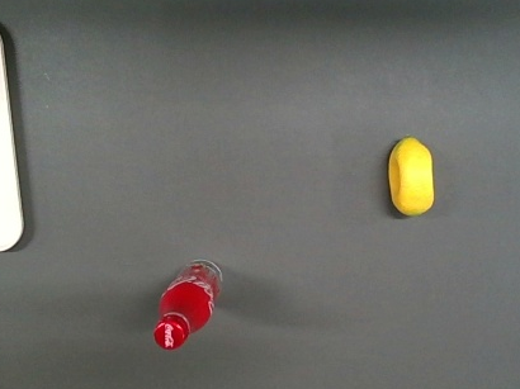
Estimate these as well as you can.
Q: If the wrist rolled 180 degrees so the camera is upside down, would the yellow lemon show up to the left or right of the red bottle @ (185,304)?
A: Left.
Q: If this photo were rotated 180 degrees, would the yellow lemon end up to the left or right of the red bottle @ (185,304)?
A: Left.
